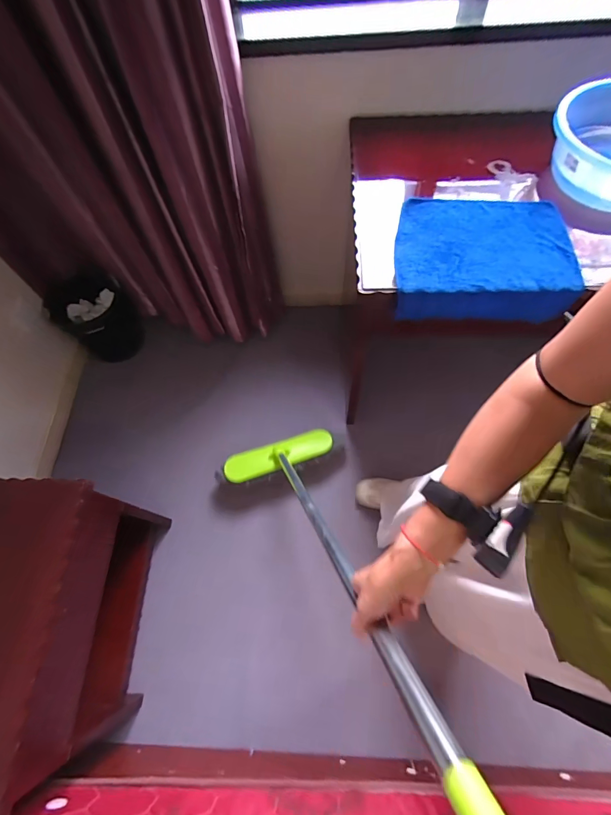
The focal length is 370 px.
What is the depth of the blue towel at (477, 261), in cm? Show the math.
Edges: (394, 259), (578, 262)
True size ≈ 40.5 cm
Apparent size = sqrt((578 - 394)^2 + (262 - 259)^2) = 184 px
Depth = focal length * true size / apparent size = 370 * 40.5 / 184 = 81.4 cm
